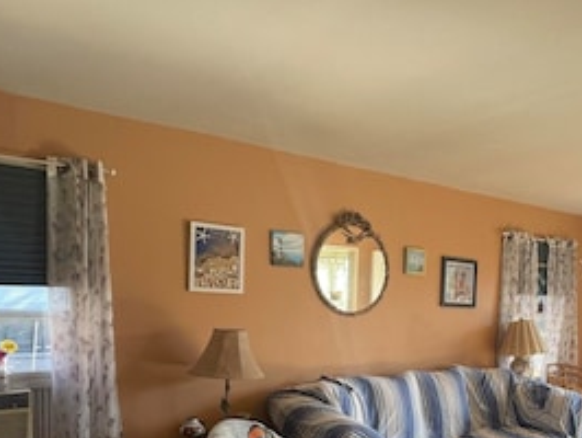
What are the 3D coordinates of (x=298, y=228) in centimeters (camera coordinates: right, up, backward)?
(8, -9, -383)

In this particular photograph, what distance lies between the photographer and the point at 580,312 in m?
5.21

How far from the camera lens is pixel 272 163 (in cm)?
381

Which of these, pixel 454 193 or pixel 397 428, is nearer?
pixel 397 428

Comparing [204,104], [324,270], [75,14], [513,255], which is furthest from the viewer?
[513,255]

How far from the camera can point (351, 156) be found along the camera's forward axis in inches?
151

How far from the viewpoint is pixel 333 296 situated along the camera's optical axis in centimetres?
392

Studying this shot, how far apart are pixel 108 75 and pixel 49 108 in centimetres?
56

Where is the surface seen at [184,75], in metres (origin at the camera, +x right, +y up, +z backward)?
(-0.40, 0.57, -2.76)

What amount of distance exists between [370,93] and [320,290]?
61.1 inches

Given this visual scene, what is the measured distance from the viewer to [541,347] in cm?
444

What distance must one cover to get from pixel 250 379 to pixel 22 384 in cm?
107

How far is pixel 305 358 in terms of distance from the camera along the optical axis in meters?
3.75

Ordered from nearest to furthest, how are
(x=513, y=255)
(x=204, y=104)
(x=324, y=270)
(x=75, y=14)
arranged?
(x=75, y=14) → (x=204, y=104) → (x=324, y=270) → (x=513, y=255)

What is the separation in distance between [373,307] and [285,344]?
2.42 ft

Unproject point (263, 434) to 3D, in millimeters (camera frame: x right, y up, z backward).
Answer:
(-123, -1029, -2665)

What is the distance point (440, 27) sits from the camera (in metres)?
2.06

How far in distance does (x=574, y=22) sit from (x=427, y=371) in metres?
2.85

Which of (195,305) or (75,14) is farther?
(195,305)

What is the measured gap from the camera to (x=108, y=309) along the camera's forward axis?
309cm

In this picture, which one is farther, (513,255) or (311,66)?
(513,255)

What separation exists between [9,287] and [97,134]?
0.87 metres

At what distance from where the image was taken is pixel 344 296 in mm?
3961
